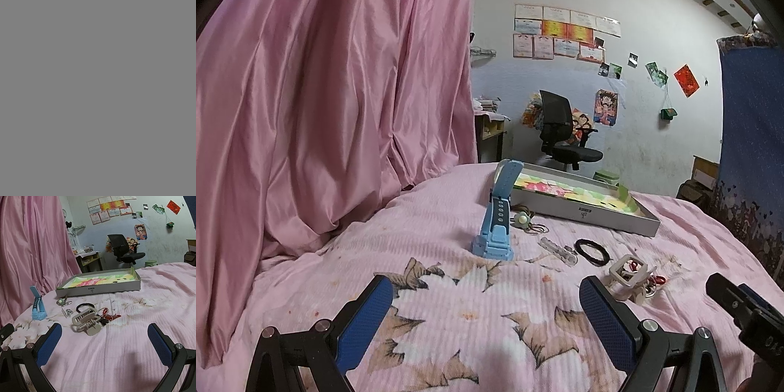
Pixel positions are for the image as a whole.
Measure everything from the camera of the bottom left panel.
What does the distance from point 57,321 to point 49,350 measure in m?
0.176

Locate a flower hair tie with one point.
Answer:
[60, 301]

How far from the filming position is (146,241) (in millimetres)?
1801

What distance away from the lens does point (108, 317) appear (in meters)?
0.235

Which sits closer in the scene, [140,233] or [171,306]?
[171,306]

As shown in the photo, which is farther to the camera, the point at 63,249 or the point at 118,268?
the point at 118,268

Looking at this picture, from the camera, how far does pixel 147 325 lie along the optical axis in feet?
0.533

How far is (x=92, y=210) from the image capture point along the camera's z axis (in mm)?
1736

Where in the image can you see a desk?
[89,259]

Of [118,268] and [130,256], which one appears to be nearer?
[130,256]

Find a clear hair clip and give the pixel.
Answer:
(66, 311)

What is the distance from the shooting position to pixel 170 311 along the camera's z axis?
0.578 ft

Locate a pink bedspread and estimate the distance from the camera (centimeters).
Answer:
(136, 332), 15.5 centimeters

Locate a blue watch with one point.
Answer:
(38, 308)

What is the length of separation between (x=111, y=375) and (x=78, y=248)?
2.236 metres

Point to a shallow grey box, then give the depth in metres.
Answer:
(99, 287), 0.359 metres

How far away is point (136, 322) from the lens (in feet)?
0.582

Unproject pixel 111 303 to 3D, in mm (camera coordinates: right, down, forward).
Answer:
(37, 28, 289)

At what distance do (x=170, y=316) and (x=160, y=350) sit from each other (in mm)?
129

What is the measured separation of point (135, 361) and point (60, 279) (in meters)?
1.044

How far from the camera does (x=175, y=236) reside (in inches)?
60.22

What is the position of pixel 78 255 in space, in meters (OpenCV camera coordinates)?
(-0.232, -0.451, 1.136)

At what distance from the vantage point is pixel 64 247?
3.654ft
